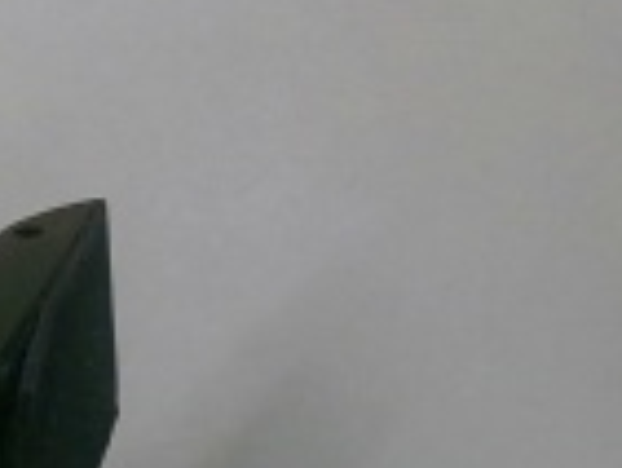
- Please tell me the depth of the spot at x=315, y=306 as seen from the camera. Report lengths in cm. Digits only.
= 16.9
- Checking: how far is the spot at x=302, y=90 from my camera right now? Report lengths in cm. Digits only.
= 20.1
- Tell me by how much the spot at x=456, y=143 is farther from the camera than the spot at x=6, y=324. Report lengths in cm. Digits only.
= 12.5
- Depth of the spot at x=187, y=209 from the viewer? Report lengths in cm. Digits only.
= 17.6
- Where along the depth axis is the spot at x=302, y=399, counting from the camera? Report lengths in cm. Digits only.
= 15.7
- Compute the depth of the spot at x=125, y=284 in camera coordinates. Report lengths in cm. Digits only.
= 16.3
- Could you tell me how far apart the spot at x=315, y=306 and the spot at x=125, y=284 really are? Report lengths in cm. Digits only.
= 3.3
